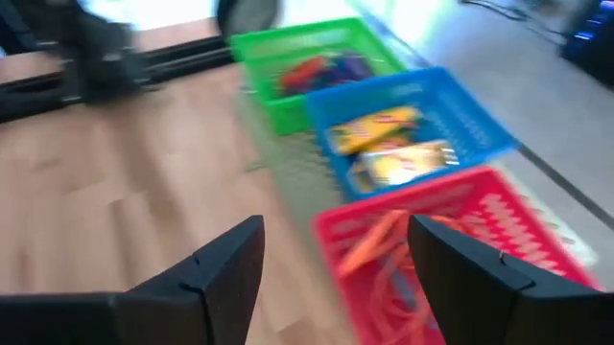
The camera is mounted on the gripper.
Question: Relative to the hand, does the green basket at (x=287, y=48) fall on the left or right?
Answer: left

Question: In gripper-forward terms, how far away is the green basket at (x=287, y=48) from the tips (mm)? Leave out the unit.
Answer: 274

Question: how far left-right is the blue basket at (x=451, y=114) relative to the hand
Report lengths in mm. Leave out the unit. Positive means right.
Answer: +124

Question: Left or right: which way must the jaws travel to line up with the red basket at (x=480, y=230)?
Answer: right

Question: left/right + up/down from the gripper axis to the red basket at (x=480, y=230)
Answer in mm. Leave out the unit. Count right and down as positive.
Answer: (+123, +76)

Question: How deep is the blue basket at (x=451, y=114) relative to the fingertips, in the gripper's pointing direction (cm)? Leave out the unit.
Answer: 20.9

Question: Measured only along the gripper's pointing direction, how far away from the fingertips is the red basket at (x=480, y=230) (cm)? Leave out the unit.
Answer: 12.0

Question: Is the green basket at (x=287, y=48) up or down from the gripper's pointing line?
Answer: up

